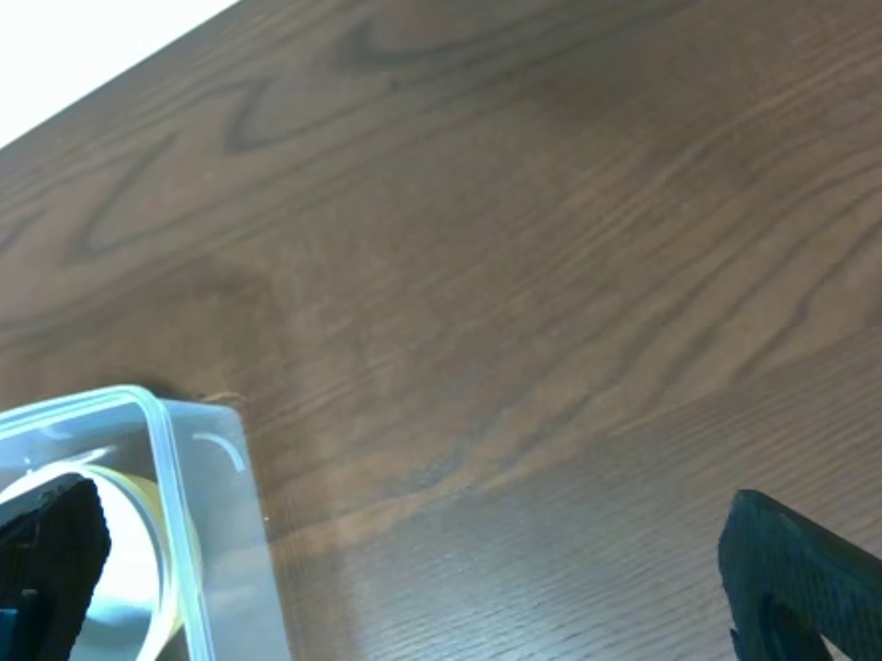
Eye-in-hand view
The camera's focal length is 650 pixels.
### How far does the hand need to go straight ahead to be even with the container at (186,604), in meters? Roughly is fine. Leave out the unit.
0.12

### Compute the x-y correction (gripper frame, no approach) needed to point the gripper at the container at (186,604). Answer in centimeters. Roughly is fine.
9 left, 15 down

